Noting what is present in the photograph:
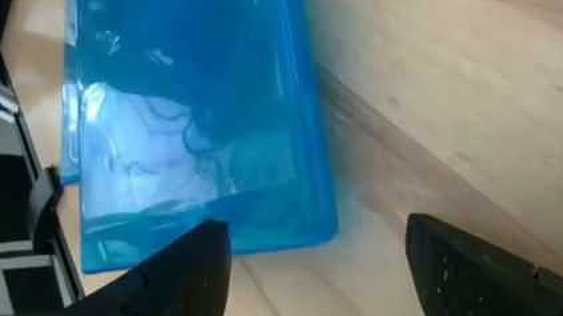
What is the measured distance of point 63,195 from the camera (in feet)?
0.91

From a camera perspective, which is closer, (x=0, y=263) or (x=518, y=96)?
(x=518, y=96)

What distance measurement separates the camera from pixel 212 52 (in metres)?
0.16

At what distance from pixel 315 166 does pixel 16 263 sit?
254.6 cm

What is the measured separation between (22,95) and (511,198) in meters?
0.38

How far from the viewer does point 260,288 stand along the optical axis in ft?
0.49

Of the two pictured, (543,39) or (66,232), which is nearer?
(543,39)

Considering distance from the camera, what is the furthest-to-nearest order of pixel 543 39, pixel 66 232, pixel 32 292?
pixel 32 292
pixel 66 232
pixel 543 39

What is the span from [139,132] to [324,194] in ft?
0.33

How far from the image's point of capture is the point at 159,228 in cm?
17.1

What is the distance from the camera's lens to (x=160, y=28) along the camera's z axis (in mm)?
184

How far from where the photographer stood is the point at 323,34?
0.453 ft

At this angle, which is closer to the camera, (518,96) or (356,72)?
(518,96)

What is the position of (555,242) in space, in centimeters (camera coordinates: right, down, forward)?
(5.7, 1.8, 9.0)

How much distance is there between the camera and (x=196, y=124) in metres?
0.16

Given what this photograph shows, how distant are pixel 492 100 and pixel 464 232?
32 millimetres

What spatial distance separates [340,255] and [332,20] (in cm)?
7.2

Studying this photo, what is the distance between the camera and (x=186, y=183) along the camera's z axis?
0.16 metres

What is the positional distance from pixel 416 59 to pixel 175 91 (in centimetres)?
9.6

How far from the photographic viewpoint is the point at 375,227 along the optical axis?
0.12 m

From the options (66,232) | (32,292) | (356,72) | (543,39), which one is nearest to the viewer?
(543,39)

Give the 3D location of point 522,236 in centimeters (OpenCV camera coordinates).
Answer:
(5.3, 1.7, 9.4)

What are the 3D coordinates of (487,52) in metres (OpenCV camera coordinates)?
(0.049, -0.025, 0.103)
